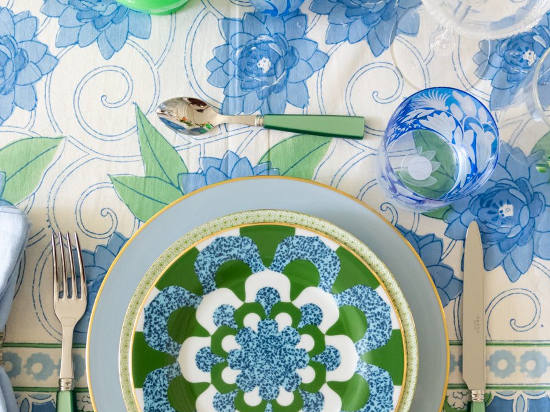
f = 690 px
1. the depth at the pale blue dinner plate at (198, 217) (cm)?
Approximately 52.1 cm.
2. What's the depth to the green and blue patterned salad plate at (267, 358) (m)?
I'd estimate 0.502 m.
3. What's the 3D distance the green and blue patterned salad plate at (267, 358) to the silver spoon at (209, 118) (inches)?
They're about 7.8 in apart.
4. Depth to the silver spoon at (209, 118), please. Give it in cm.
Estimated at 55.2 cm.
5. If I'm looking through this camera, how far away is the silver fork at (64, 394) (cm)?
Approximately 51.9 cm.
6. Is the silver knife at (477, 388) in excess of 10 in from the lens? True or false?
true
